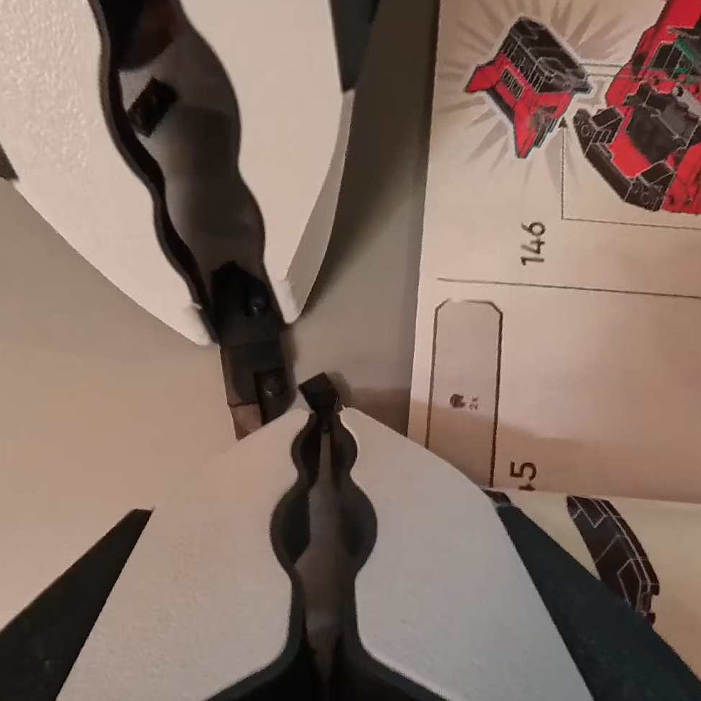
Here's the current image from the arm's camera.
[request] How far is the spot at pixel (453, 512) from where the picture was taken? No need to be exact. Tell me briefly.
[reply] Somewhere near 4 inches.
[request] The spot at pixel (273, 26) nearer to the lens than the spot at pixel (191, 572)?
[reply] No.
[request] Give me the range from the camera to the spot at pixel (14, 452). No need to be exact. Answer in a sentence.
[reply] That's 6 inches.
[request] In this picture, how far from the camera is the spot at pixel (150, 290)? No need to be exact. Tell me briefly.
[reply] Looks like 5 inches.
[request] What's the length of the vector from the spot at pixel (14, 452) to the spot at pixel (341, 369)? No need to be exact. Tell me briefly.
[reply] About 4 inches.
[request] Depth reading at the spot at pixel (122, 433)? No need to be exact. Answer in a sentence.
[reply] Its depth is about 6 inches.
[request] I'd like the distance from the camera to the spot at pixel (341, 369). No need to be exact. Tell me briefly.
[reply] 6 inches or so.
